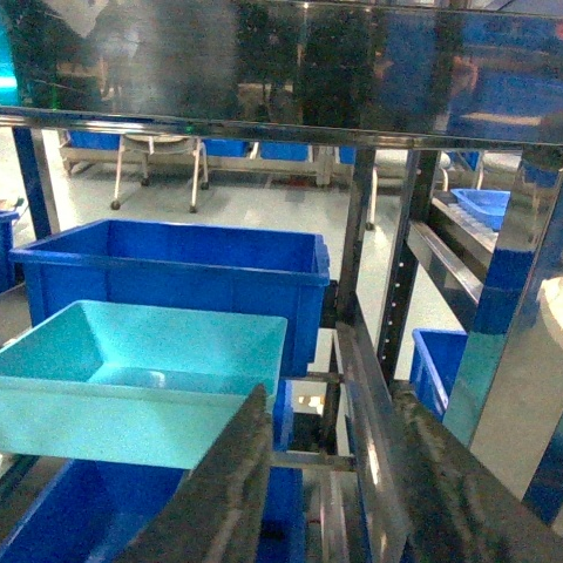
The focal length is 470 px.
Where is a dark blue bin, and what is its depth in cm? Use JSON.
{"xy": [94, 272], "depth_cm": 70.9}
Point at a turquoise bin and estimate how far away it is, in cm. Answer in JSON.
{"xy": [92, 364], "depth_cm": 71.0}
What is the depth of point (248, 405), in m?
0.09
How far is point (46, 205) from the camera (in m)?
0.98
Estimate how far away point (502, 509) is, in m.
0.07
